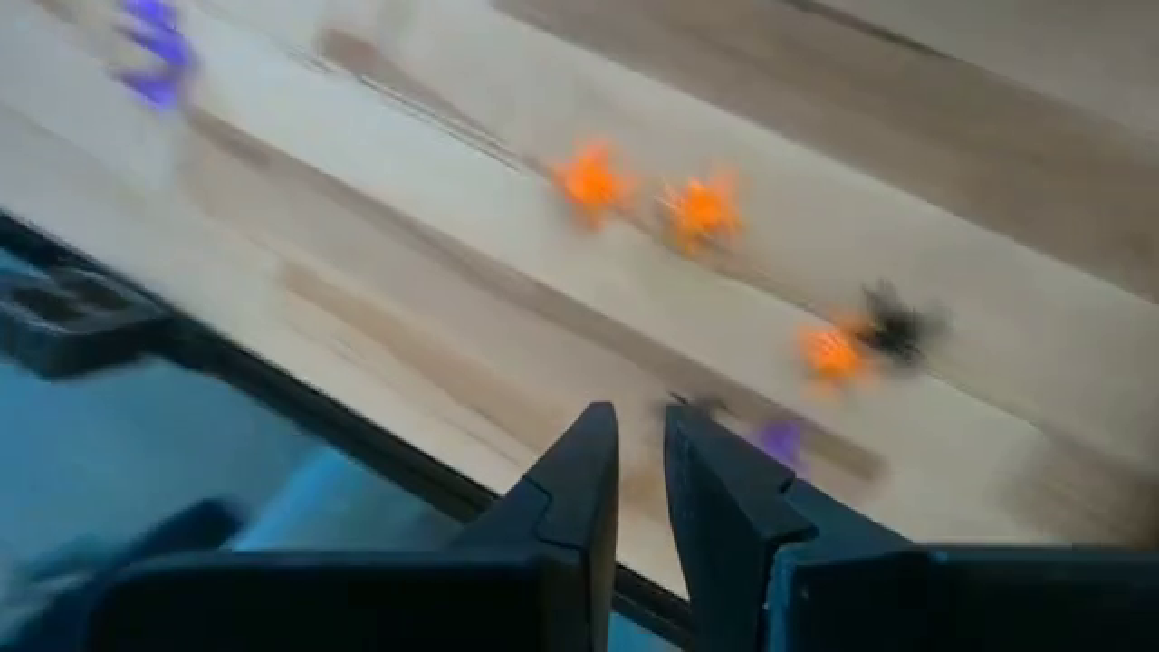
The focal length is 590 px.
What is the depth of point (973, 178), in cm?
19.9
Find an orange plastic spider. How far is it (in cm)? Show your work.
Position in the image: (701, 205)
Opposite edges: (672, 224), (733, 201)
Apparent span = sqrt((733 - 672)**2 + (224 - 201)**2) = 65 px
True span ~ 2.4 cm
Depth = focal length * true span / apparent span = 590 * 2.4 / 65 = 21.8 cm
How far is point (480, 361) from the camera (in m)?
0.256
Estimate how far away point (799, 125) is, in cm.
20.9
